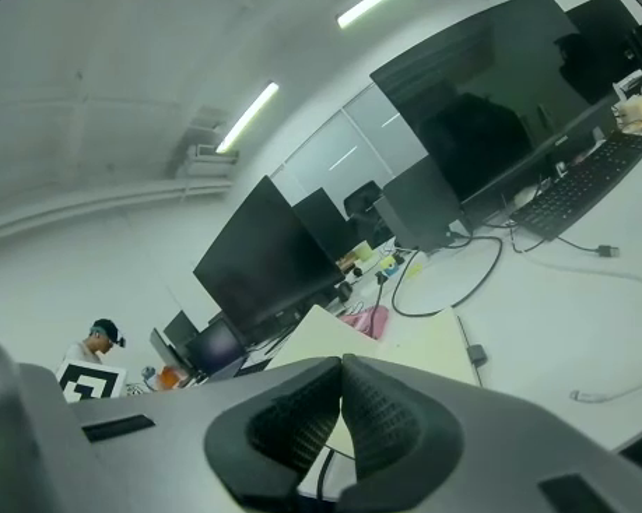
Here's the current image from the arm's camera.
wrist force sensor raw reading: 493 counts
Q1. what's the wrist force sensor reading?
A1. The wrist force sensor reads 493 counts.

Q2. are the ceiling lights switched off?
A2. No, the ceiling lights are on.

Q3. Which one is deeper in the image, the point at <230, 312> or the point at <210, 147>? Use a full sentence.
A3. In this photo, of the point at <210, 147> and the point at <230, 312>, the more distant one is the point at <210, 147>.

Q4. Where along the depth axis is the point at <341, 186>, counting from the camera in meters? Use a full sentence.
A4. The estimated depth of the point at <341, 186> from the camera is 3.28 metres.

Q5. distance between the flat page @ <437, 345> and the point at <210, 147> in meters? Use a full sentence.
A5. The real-world distance between the flat page @ <437, 345> and the point at <210, 147> is approximately 4.09 metres.

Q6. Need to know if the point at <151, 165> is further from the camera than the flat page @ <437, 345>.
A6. Yes

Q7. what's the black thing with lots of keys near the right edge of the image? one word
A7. Keyboard

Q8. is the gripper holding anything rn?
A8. No, the jaws look closed with nothing held between them.

